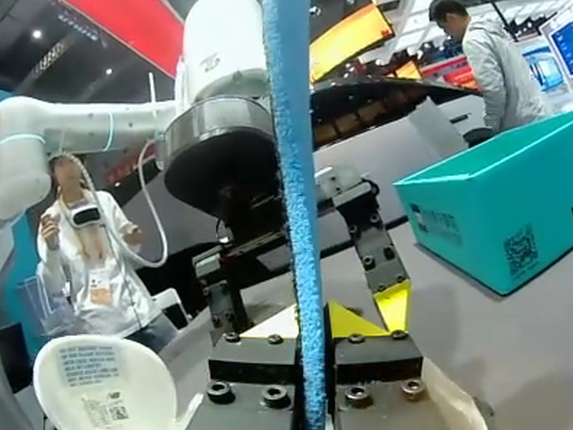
The camera is separated from the point at (137, 69) by 5.55 m.
In the real scene, the point at (343, 145) and the point at (533, 220) are separated by 2.36 m, point to point.
The actual distance between the point at (208, 70) and the point at (399, 19) is close to 7.62 m.
The actual distance between the point at (388, 217) and the point at (137, 69) is close to 5.98 m.
The depth of the point at (343, 145) is 2.52 m.
In this image, the depth of the point at (388, 217) is roughly 2.54 m.
